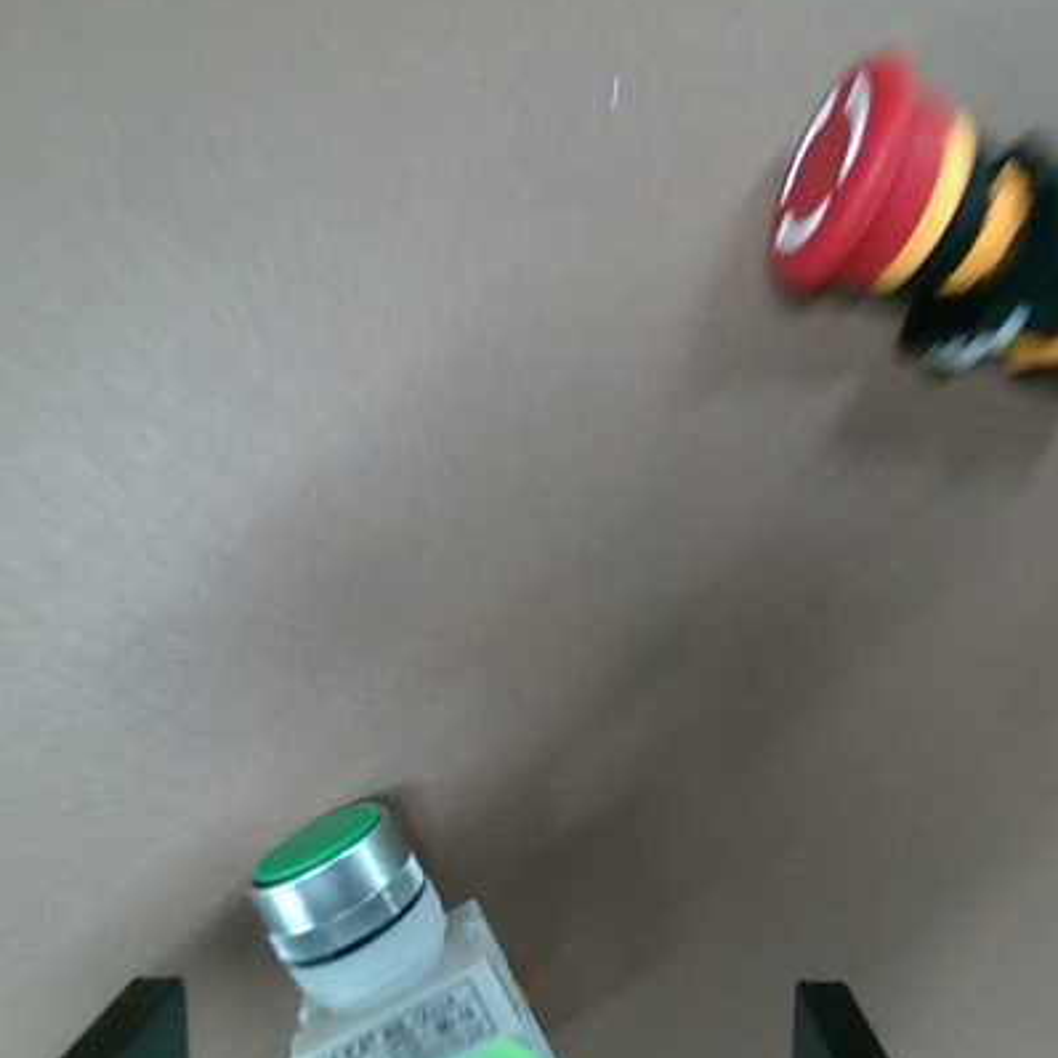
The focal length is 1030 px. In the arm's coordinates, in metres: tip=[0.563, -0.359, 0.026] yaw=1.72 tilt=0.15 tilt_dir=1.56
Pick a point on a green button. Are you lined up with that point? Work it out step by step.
Green button: at (392, 1003)
Going straight down, the gripper lands at: (482, 942)
Offset right in the picture ≈ -0.016 m
Offset up in the picture ≈ -0.009 m
Picture right, in the arm's axes = (cos(yaw), sin(yaw)) = (cos(1.72), sin(1.72)) = (-0.149, 0.989)
Picture up, in the arm's axes = (-sin(yaw), cos(yaw)) = (-0.989, -0.149)
Move = offset right × picture right + offset up × picture up = -0.016 × (-0.149, 0.989) + (-0.009) × (-0.989, -0.149) = (0.011, -0.014) m
Goal = tip + move = (0.563, -0.359) + (0.011, -0.014) = (0.574, -0.373) m
Distance to move = √(0.011² + (-0.014)²) = 0.018 m
Lined up (within 0.02 m)? 0.018 < 0.02, so yes
